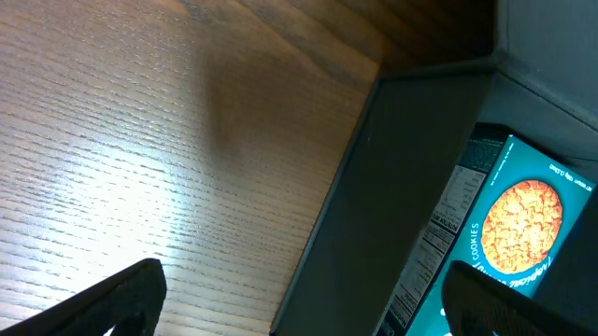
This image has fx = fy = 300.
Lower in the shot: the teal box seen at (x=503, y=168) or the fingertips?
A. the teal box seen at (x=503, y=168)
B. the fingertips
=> B.
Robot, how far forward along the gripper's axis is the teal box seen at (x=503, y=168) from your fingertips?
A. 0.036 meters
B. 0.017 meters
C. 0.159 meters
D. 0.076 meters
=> D.
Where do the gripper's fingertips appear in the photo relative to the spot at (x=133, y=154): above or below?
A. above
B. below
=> B.
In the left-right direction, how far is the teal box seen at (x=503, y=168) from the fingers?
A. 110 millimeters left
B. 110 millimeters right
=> B.
